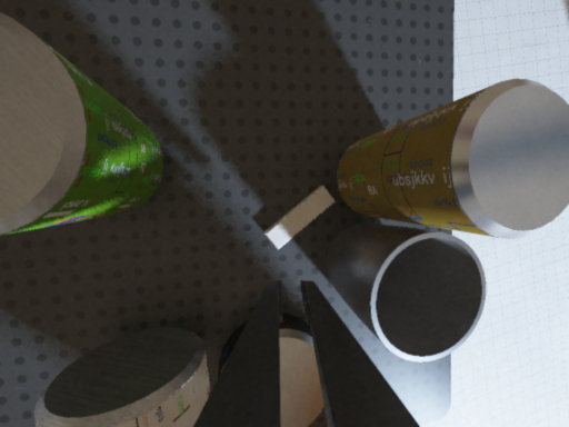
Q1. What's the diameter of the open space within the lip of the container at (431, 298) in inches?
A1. 2.7 inches

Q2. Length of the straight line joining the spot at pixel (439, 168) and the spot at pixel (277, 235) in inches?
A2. 4.8 inches

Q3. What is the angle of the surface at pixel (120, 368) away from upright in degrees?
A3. 0°

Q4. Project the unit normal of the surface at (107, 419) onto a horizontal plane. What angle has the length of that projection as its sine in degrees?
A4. 45°

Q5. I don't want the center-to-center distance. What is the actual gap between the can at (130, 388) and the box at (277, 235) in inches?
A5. 3.2 inches

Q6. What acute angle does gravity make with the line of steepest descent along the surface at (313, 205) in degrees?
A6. 89°

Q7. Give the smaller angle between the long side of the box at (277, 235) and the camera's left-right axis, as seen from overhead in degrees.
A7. 38°

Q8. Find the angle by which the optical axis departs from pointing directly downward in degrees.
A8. 12°

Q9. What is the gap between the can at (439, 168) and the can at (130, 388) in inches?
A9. 5.7 inches

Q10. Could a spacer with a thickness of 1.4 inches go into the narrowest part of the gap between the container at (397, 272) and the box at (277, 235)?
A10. No

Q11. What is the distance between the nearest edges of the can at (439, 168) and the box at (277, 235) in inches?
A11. 0.3 inches

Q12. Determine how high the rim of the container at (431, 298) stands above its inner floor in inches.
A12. 3.1 inches

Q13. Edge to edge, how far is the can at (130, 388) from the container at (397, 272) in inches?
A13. 3.9 inches

